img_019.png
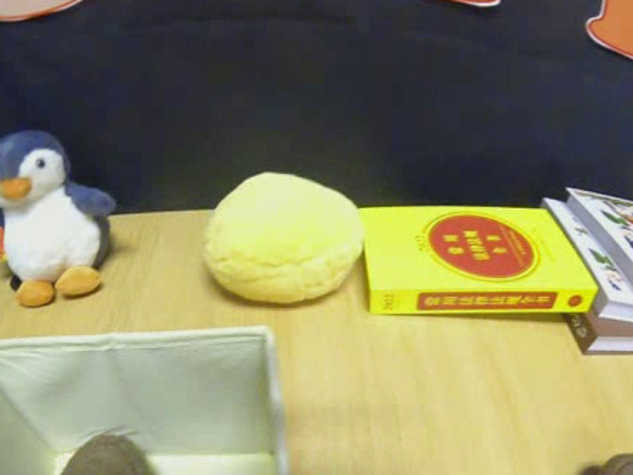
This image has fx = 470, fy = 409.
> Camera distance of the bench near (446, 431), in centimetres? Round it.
37cm.
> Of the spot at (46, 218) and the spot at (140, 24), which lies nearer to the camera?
The spot at (46, 218).
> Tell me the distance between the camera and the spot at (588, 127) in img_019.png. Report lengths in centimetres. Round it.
67cm.
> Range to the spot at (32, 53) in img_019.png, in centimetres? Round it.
60cm.
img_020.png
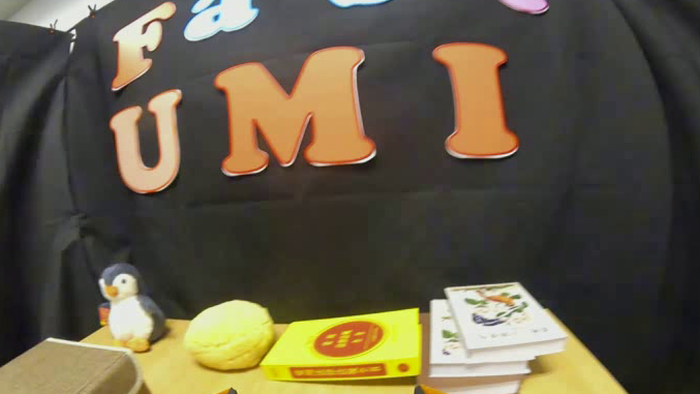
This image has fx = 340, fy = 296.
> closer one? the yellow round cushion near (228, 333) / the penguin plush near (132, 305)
The yellow round cushion.
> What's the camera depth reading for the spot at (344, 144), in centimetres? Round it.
75cm.
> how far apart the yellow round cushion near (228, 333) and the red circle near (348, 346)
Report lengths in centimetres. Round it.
21cm.
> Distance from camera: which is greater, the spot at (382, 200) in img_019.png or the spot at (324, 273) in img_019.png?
The spot at (382, 200) in img_019.png.
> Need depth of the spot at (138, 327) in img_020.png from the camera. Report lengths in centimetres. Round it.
58cm.
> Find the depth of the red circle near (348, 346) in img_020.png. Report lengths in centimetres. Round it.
51cm.
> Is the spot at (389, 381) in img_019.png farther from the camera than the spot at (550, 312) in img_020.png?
Nope.
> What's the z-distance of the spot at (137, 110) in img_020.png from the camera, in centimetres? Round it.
86cm.
